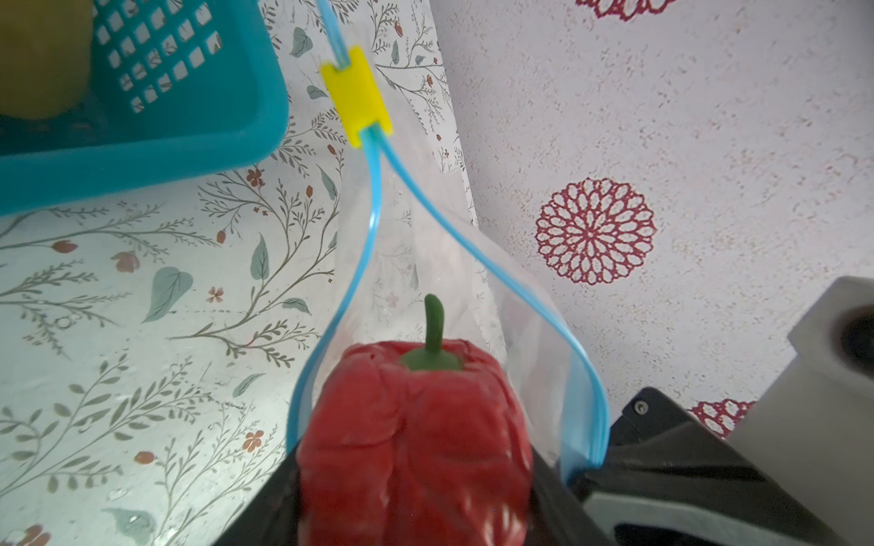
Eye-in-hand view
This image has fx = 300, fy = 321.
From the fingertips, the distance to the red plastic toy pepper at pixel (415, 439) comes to 3 cm.
